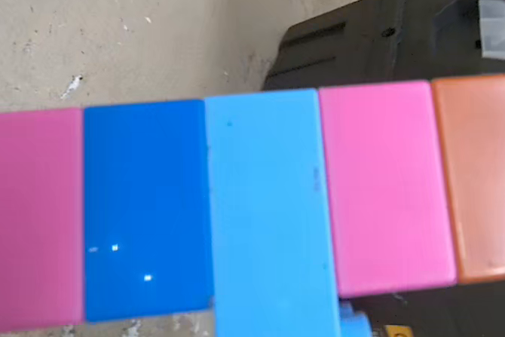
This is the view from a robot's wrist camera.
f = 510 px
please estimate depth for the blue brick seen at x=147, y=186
8 cm or so.
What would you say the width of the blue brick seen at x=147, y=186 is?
roughly 2 cm
